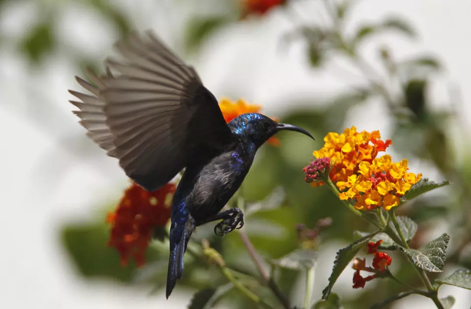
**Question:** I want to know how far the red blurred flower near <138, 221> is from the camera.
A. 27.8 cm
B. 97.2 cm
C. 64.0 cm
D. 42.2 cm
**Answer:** D.

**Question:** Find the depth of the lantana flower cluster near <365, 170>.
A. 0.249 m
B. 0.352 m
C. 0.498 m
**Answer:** B.

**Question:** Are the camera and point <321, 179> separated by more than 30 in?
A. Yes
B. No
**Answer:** B.

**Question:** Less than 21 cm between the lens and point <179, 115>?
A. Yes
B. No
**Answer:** B.

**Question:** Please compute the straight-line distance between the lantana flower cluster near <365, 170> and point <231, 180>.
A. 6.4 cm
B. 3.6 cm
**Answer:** A.

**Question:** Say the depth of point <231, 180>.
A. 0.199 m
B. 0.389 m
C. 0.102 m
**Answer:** B.

